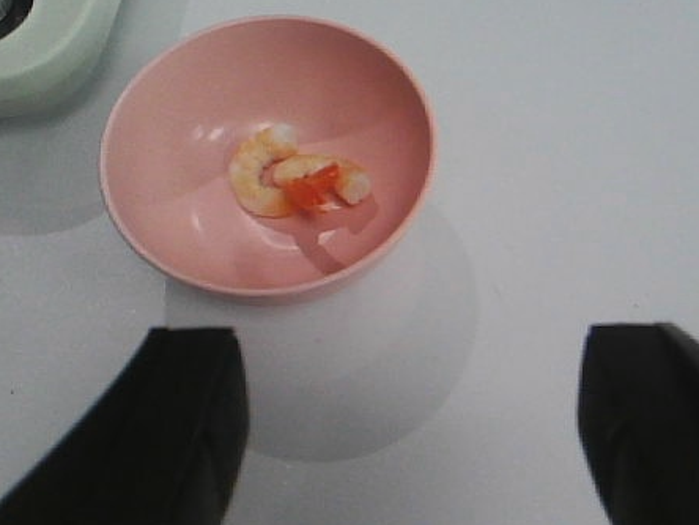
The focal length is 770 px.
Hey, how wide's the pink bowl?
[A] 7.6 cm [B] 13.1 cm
B
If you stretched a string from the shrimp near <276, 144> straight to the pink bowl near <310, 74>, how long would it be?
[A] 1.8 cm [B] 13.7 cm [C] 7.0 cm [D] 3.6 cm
D
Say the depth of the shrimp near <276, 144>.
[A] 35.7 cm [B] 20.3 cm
A
